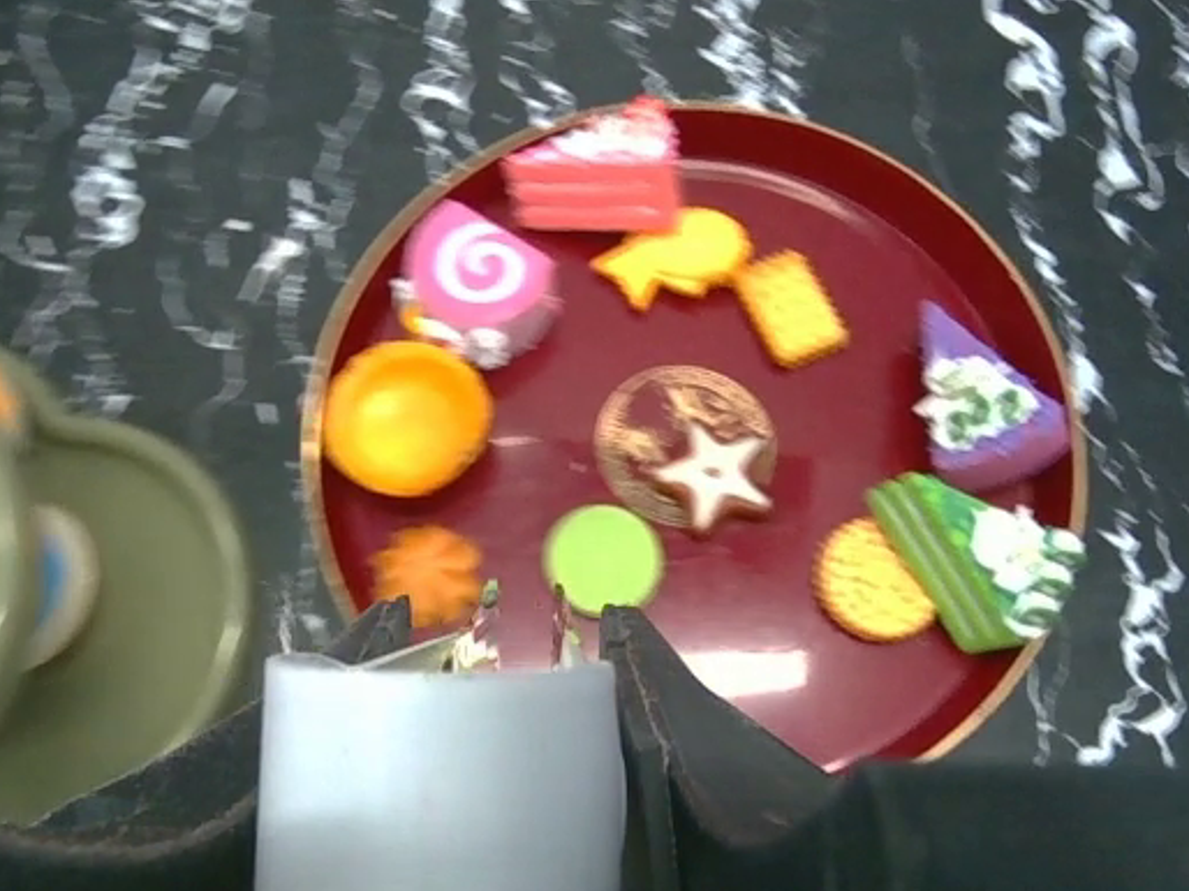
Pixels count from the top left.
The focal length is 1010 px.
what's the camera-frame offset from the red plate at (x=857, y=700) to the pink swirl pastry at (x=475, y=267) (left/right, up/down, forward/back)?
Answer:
14.7 cm left; 16.9 cm up; 2.0 cm forward.
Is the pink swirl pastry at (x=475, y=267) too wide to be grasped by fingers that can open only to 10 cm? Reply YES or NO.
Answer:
NO.
